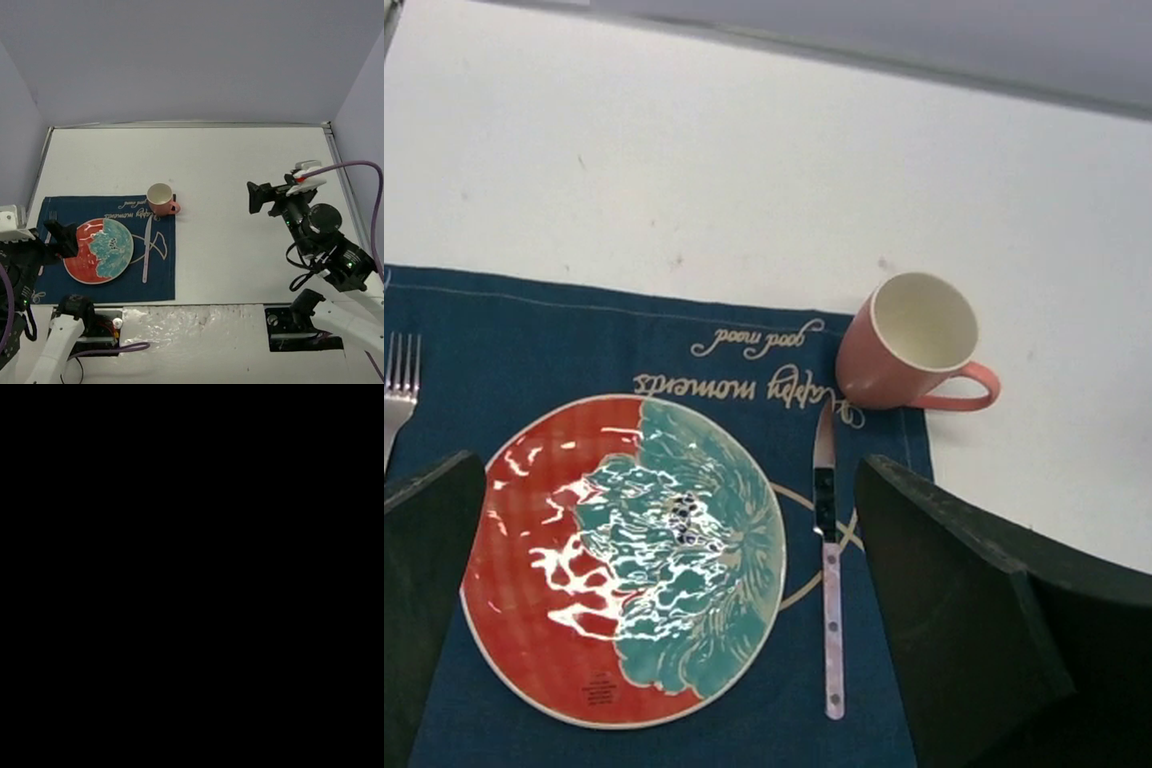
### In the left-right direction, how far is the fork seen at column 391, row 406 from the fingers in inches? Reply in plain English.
About 8.3 inches to the left.

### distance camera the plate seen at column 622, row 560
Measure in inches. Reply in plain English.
Around 16.7 inches.

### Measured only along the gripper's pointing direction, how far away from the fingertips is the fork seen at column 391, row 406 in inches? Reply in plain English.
I'd say 7.6 inches.

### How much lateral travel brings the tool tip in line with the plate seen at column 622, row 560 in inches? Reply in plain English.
Just about 1.7 inches to the left.

